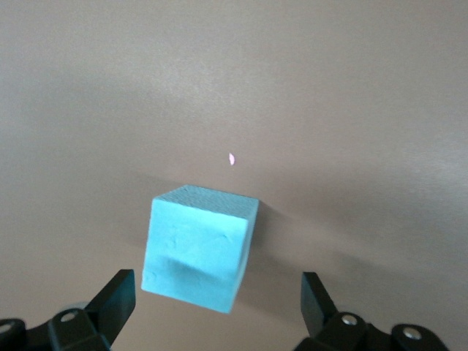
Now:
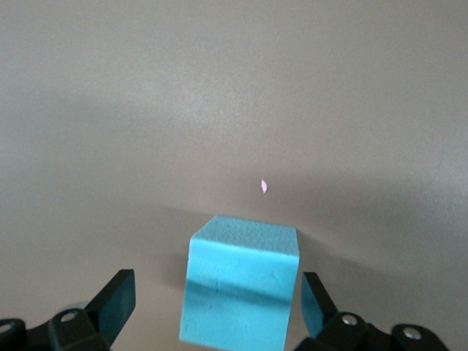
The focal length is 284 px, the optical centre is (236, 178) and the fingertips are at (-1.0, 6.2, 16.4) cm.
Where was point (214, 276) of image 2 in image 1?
[172, 233]
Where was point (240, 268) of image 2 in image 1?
[195, 227]
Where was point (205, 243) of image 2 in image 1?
[166, 204]
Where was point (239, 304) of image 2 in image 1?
[193, 260]
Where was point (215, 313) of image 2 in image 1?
[172, 267]
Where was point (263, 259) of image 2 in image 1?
[216, 221]
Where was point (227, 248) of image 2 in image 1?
[185, 209]
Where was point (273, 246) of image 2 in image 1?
[228, 210]
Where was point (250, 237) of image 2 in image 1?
[210, 202]
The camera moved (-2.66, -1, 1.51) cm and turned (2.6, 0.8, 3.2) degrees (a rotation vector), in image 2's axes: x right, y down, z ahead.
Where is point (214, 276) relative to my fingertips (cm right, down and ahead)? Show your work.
In image 1: (172, 233)
Lens distortion: small
Without the rotation = (172, 233) rotated by (-2.6, -0.8, -3.2) degrees = (171, 250)
Shift in x = 171 - 214 = -43 px
Pixels from centre = 171 - 236 = -65 px
Depth = (focal length * move right - pixels from centre * move ahead) / shift = (284 * (-2.66) - (-65) * 1.51) / (-43) = (-755.44 - (-98.15)) / (-43) = -657.29 / (-43) = 15.3 cm
Right of the camera = (x - centre x) * depth / focal length = (214 - 236) * 15.3 / 284 = -1.2 cm
Down from the camera = (y - centre y) * depth / focal length = (276 - 178) * 15.3 / 284 = 5.3 cm
From the fingertips = (right, down, depth) - fingertips = (-1.2, 5.3, 15.3) - (-1.0, 6.2, 16.4) = (-0.2, -0.9, -1.1) cm
If I closed now, would that point be between the fingertips? maybe
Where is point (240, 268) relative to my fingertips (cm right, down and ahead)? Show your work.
In image 1: (195, 227)
Lens distortion: small
Without the rotation = (195, 227) rotated by (-2.6, -0.8, -3.2) degrees = (194, 243)
Shift in x = 194 - 240 = -46 px
Pixels from centre = 194 - 236 = -42 px
Depth = (focal length * move right - pixels from centre * move ahead) / shift = (284 * (-2.66) - (-42) * 1.51) / (-46) = (-755.44 - (-63.42)) / (-46) = -692.02 / (-46) = 15.0 cm
Right of the camera = (x - centre x) * depth / focal length = (240 - 236) * 15.0 / 284 = 0.2 cm
Down from the camera = (y - centre y) * depth / focal length = (268 - 178) * 15.0 / 284 = 4.8 cm
From the fingertips = (right, down, depth) - fingertips = (0.2, 4.8, 15.0) - (-1.0, 6.2, 16.4) = (1.2, -1.4, -1.4) cm
If I closed now, would that point be between the fingertips? maybe
